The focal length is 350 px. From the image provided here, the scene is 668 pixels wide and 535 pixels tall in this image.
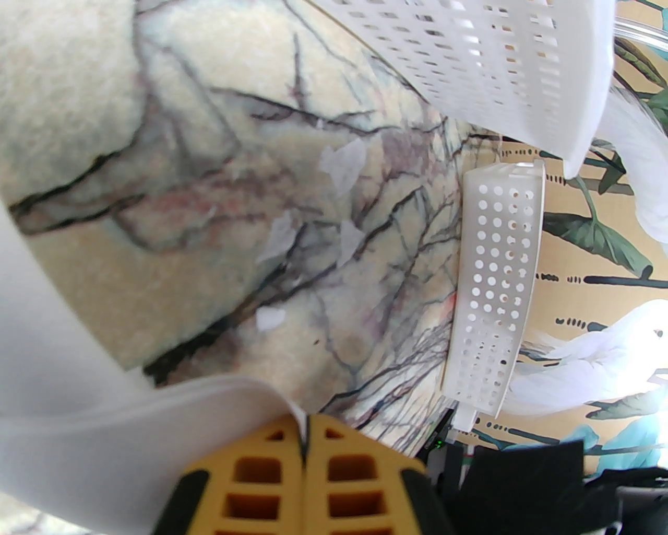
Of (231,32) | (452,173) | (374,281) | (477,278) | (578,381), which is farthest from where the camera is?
(578,381)

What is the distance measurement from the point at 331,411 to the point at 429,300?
138 millimetres

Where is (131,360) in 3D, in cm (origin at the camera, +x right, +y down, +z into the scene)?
(-4.8, 2.9, 8.6)

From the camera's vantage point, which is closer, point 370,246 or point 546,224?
point 370,246

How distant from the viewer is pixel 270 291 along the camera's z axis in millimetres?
126

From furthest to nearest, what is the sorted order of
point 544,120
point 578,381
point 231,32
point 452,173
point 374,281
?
point 578,381, point 452,173, point 374,281, point 544,120, point 231,32

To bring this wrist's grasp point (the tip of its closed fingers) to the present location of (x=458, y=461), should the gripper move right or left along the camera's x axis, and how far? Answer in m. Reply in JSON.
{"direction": "right", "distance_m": 0.072}

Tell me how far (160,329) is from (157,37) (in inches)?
3.25

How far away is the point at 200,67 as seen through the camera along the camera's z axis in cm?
8.7

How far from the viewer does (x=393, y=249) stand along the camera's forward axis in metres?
0.201

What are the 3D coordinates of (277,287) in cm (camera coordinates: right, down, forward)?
(-0.9, 1.1, 12.8)

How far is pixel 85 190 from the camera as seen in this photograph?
0.230 feet

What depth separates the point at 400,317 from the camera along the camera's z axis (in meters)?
0.226

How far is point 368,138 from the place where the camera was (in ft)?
0.530

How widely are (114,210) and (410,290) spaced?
0.200m

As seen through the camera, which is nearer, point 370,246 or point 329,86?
point 329,86

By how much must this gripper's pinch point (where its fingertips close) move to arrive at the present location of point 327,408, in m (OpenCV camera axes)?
(0.018, 0.035, 0.081)

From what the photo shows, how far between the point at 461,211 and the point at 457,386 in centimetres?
20.5

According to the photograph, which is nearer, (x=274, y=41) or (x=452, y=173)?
(x=274, y=41)

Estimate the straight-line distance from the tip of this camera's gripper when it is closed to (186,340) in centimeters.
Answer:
3.8

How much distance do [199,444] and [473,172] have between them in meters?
0.313

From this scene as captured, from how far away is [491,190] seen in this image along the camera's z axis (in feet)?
0.922

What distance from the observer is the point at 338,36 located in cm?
13.2

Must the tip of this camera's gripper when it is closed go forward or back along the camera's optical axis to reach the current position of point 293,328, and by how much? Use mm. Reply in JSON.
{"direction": "forward", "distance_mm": 48}

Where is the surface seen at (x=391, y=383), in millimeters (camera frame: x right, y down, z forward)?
(65, 93, 240)

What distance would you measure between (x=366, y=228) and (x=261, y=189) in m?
0.073

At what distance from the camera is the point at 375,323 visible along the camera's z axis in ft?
0.646
